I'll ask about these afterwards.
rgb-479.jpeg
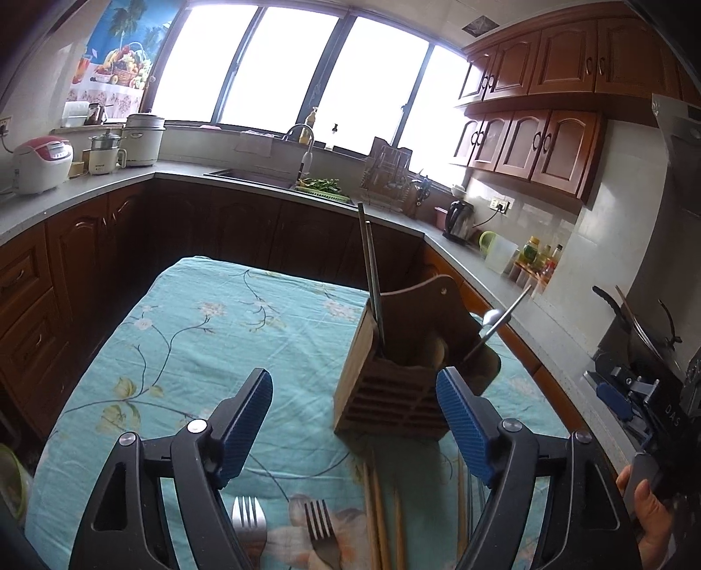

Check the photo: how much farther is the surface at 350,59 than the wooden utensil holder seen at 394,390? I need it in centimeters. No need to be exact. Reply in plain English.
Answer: Something like 109 centimeters.
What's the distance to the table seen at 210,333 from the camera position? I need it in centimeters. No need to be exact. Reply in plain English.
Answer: Estimated at 29 centimeters.
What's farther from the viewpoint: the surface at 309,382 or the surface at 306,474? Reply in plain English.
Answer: I'd go with the surface at 309,382.
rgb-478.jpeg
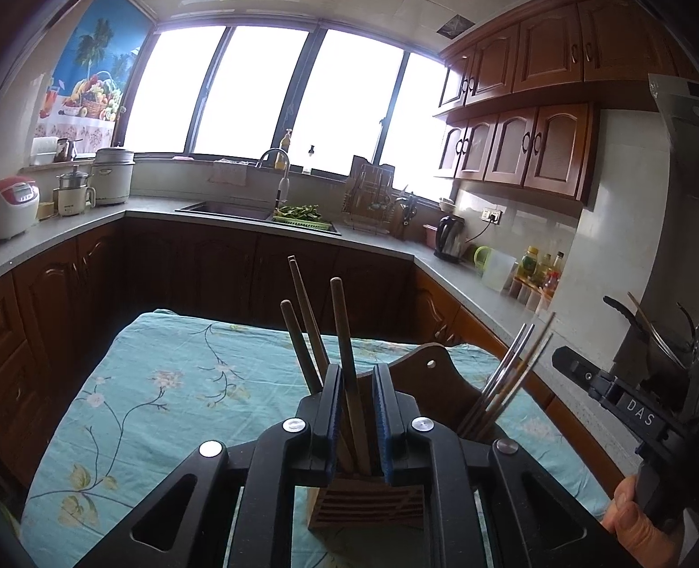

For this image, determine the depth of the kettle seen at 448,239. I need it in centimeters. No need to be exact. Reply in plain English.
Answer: About 132 centimeters.
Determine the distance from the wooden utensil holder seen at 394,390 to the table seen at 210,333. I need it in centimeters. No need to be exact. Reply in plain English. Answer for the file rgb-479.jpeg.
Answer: Around 21 centimeters, point to point.
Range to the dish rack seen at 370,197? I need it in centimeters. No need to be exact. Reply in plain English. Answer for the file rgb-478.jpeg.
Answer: Approximately 144 centimeters.
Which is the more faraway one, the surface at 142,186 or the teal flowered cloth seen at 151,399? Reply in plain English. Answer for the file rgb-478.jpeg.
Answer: My answer is the surface at 142,186.
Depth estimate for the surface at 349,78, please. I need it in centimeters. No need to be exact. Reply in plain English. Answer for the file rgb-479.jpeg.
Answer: Maybe 135 centimeters.
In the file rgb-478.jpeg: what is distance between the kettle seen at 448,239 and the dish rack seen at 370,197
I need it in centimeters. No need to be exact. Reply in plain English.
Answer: It's about 46 centimeters.
